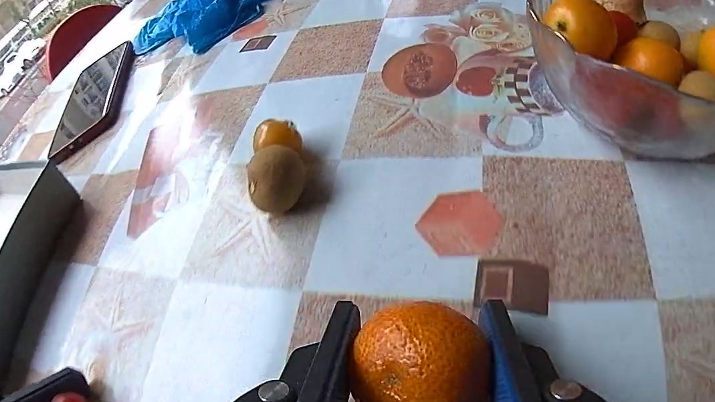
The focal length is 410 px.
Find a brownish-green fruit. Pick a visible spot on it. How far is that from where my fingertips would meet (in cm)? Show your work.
Where the fingertips would meet: at (420, 324), depth ≈ 12.9 cm
Brownish-green fruit: at (277, 168), depth ≈ 15.6 cm
Forward = object depth − fingertip depth = 15.6 − 12.9 = 2.7 cm
Right of the fingertips ≈ -5.6 cm
Down from the fingertips ≈ -5.3 cm
Total distance = √(forward² + right² + down²) = √(2.7² + (-5.6)² + (-5.3)²) = 8.2 cm
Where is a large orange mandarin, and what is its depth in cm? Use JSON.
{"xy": [418, 358], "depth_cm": 9.0}
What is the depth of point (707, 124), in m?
0.12
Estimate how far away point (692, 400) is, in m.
0.10
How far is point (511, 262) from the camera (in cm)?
14.3
